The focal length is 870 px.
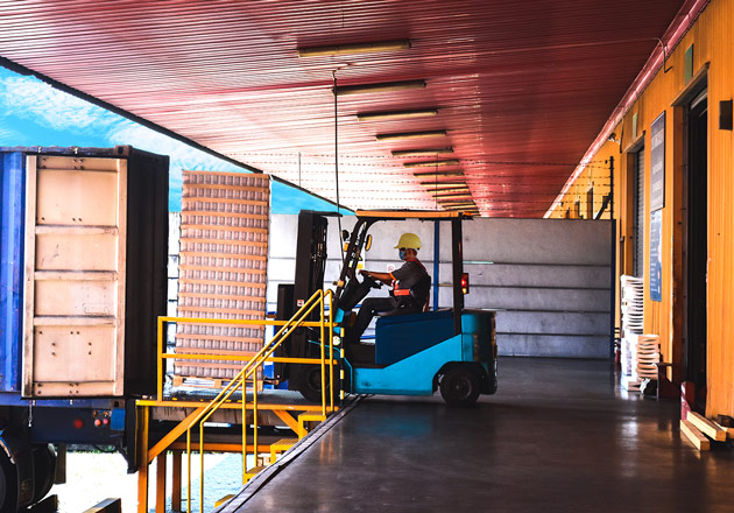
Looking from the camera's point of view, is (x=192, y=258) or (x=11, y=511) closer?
(x=11, y=511)

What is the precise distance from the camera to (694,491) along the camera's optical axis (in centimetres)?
641

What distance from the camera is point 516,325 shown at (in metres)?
17.8

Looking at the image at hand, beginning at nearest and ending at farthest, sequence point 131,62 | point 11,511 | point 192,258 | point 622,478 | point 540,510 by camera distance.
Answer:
point 540,510, point 622,478, point 11,511, point 192,258, point 131,62

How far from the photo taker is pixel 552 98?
56.1ft

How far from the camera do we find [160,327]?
31.6ft

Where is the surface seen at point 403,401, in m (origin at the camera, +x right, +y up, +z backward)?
(0.47, -1.85, -11.09)

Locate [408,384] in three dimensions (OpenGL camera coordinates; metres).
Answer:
(0.49, -1.50, -10.23)

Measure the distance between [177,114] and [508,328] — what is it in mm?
7901

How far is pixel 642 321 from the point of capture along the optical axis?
15094mm

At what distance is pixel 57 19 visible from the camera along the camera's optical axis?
35.8ft

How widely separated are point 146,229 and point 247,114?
7978 mm

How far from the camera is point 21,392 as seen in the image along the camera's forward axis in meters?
9.45

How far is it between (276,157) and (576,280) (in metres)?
9.26

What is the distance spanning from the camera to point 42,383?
31.0ft

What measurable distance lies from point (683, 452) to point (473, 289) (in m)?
10.00

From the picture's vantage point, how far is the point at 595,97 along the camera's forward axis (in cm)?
1714

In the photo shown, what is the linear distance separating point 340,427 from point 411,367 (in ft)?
5.46

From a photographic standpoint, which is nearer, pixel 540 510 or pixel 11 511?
pixel 540 510

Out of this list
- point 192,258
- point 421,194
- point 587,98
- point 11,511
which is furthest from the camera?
point 421,194

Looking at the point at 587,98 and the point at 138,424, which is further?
the point at 587,98

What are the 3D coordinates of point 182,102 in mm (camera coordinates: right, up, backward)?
(-3416, 2855, -16078)

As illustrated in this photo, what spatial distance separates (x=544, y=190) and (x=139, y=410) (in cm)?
2618
